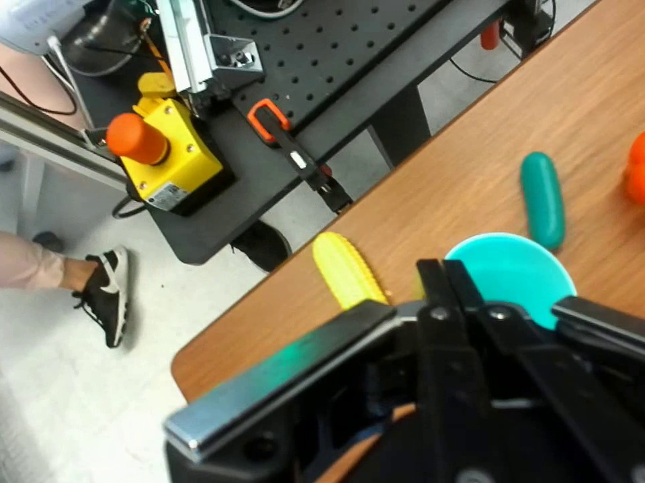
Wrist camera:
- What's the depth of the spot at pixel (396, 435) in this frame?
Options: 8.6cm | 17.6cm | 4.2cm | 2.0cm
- 8.6cm
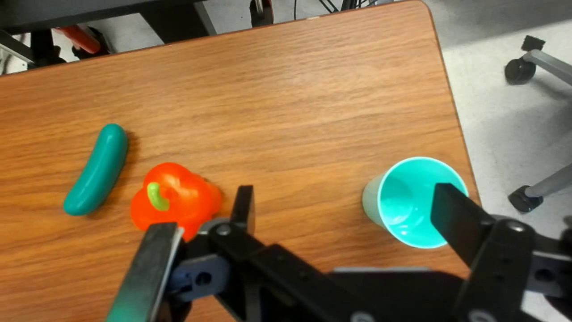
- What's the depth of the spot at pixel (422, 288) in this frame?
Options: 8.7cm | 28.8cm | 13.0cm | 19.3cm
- 8.7cm
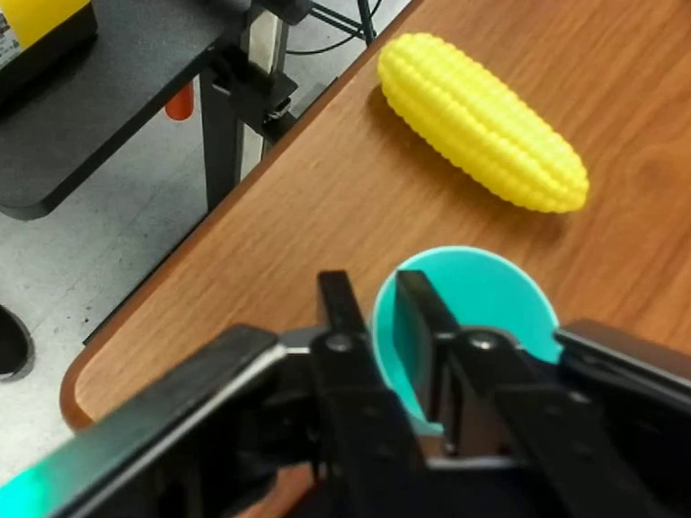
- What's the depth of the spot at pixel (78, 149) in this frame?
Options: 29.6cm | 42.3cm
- 29.6cm
